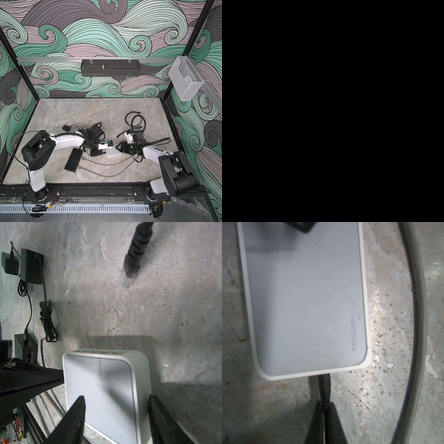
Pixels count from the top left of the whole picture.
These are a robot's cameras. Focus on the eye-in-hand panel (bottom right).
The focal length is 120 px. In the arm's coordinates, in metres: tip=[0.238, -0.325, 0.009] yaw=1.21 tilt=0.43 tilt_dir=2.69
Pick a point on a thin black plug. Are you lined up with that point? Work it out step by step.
Thin black plug: at (323, 385)
Spot straight below the gripper: (322, 405)
Error right in the picture ≈ 0.001 m
Error up in the picture ≈ 0.017 m
Picture right, in the arm's axes = (cos(yaw), sin(yaw)) = (cos(1.21), sin(1.21)) = (0.353, 0.936)
Picture up, in the arm's axes = (-sin(yaw), cos(yaw)) = (-0.936, 0.353)
Move = error right · picture right + error up · picture up = 0.001 · (0.353, 0.936) + 0.017 · (-0.936, 0.353) = (-0.016, 0.007) m
Target = tip + move = (0.238, -0.325) + (-0.016, 0.007) = (0.222, -0.318) m
Length of the move = √((-0.016)² + 0.007²) = 0.017 m
Lined up (within 0.02 m)? 0.017 < 0.02, so yes
